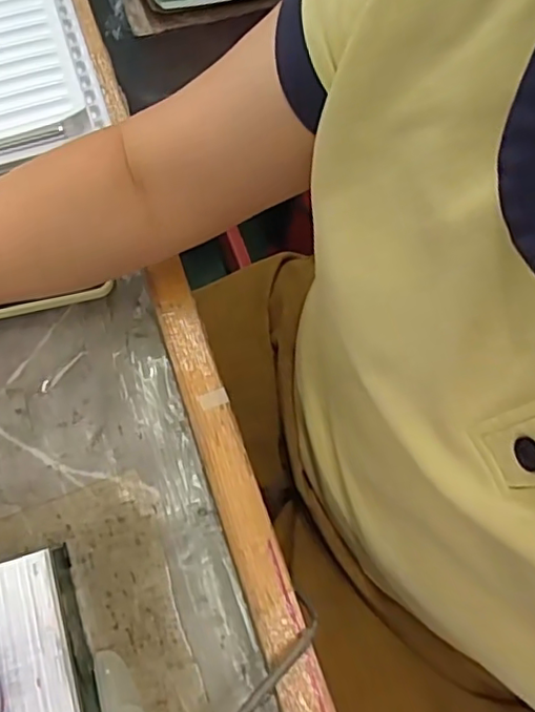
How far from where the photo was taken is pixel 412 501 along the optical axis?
1.238 feet

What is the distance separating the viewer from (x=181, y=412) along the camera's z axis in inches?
17.12

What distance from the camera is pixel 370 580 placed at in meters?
0.49

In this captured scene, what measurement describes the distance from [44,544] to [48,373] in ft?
0.37

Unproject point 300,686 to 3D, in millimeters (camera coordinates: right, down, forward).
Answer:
(12, 175, 383)

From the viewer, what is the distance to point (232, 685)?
0.40 m

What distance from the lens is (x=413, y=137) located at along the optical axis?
0.768ft

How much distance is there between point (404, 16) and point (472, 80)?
3.2 centimetres

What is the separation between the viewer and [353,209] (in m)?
0.27

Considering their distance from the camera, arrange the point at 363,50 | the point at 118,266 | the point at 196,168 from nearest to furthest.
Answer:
1. the point at 363,50
2. the point at 196,168
3. the point at 118,266

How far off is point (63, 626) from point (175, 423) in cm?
13.8

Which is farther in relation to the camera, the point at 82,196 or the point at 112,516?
the point at 112,516

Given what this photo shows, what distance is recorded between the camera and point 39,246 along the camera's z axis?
0.33m

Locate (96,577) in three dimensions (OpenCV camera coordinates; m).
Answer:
(-0.111, 0.135, 0.402)

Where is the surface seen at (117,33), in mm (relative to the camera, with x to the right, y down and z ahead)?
(-211, -461, 789)

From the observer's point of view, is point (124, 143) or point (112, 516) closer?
point (124, 143)

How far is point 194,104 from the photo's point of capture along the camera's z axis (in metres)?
0.31

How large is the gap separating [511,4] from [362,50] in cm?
5.0

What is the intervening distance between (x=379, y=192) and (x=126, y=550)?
10.94 inches

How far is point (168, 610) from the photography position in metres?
0.40

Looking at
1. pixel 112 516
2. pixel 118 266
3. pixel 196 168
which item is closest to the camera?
pixel 196 168

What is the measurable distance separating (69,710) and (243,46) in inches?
13.87

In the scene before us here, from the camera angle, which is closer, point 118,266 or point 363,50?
point 363,50
